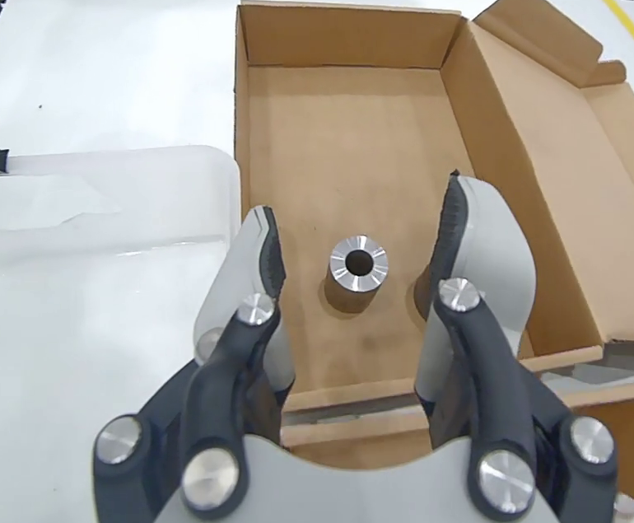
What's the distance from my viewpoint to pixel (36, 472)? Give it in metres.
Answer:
approx. 0.256 metres
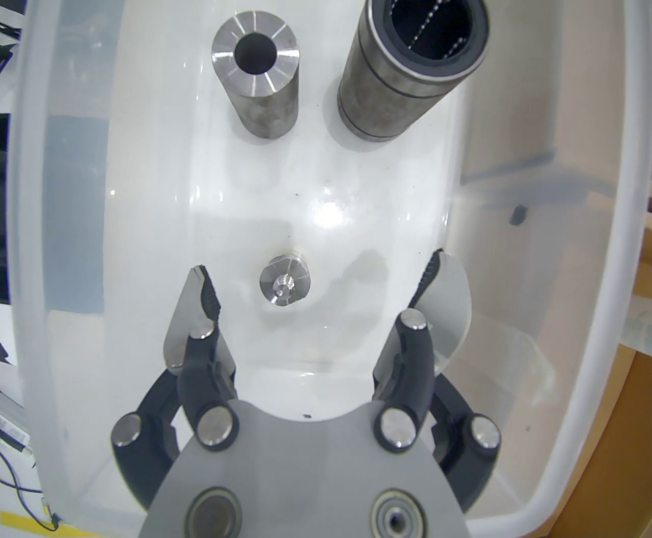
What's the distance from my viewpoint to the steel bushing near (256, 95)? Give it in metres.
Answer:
approx. 0.103 metres
